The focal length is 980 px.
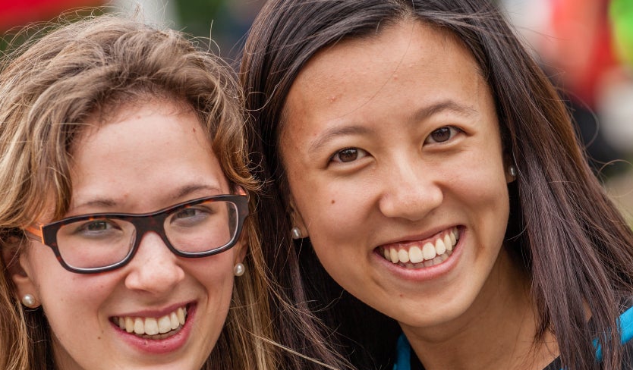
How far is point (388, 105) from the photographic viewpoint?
2.41 meters

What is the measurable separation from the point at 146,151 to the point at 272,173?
48cm

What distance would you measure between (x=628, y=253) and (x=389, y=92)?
820 millimetres

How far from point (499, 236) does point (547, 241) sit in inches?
5.7

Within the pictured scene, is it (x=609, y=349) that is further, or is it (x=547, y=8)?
(x=547, y=8)

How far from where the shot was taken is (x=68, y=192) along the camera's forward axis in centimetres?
231

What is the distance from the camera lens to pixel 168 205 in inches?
92.9

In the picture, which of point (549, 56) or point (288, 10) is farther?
point (549, 56)

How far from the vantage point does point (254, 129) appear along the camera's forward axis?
2.70 meters

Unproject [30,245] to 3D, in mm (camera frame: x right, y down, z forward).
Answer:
(-707, 149, 2434)

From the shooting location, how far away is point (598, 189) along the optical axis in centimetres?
272

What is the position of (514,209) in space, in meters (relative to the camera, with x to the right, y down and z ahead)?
(0.56, 0.07, 2.74)

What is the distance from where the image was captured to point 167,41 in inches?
103

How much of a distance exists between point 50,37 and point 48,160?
0.44 m

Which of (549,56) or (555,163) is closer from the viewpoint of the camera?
(555,163)

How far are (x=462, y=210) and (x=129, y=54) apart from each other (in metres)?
0.93

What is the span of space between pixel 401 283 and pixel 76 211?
837 millimetres

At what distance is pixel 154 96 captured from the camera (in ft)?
8.07

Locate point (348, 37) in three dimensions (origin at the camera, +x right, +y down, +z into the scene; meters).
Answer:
(0.08, -0.37, 2.50)

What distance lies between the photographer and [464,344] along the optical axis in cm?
271

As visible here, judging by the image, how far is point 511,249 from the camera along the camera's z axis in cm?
279
